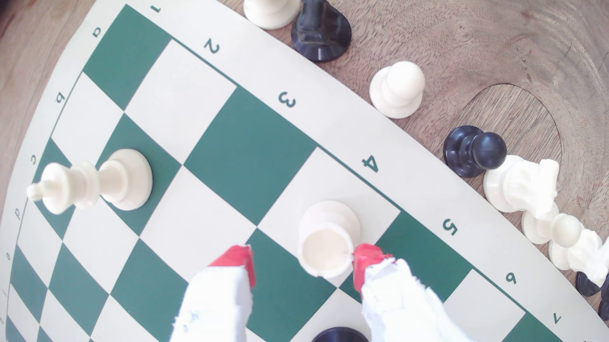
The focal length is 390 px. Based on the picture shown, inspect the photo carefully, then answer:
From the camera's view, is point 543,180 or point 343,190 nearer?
point 543,180

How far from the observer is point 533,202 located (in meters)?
0.104

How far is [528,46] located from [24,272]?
0.285 meters

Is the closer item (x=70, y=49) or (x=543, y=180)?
(x=543, y=180)

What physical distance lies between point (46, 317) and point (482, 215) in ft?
0.760

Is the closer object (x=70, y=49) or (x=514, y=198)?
(x=514, y=198)

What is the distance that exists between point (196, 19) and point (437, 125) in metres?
0.102

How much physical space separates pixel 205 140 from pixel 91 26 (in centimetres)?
9.0

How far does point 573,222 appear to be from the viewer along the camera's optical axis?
0.345 ft

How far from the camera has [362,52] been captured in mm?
136

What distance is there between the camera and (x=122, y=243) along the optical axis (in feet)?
0.480

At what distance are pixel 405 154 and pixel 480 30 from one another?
6.0 centimetres

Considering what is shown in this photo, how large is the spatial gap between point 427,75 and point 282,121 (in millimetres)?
55

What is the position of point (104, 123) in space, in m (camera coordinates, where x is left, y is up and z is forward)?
(0.093, 0.024, 0.144)

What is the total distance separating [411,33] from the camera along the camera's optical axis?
134 mm

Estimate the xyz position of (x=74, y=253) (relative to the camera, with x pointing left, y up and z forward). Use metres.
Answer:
(0.118, -0.036, 0.149)

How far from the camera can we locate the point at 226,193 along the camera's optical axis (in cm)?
14.1

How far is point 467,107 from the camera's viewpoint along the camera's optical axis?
5.27 inches

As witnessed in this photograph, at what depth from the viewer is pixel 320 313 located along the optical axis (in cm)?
14.1

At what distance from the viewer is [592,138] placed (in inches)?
5.09

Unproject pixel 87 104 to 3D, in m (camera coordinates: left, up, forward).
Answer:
(0.106, 0.034, 0.144)
